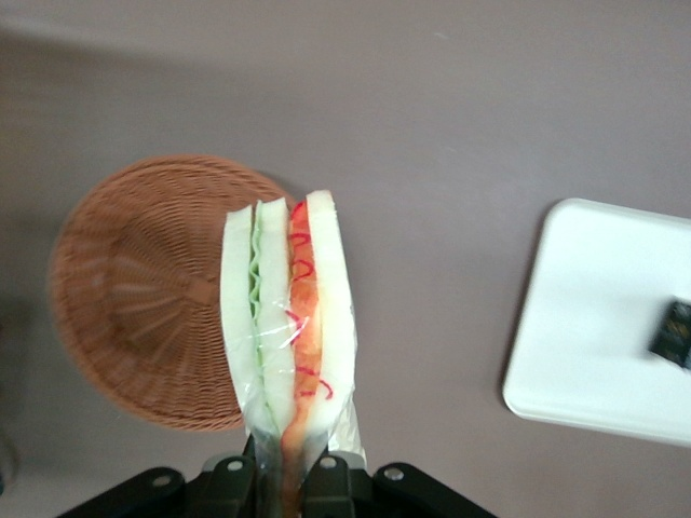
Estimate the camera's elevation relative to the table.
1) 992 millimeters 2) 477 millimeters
2
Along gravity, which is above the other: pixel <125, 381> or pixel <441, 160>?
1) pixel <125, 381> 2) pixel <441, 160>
1
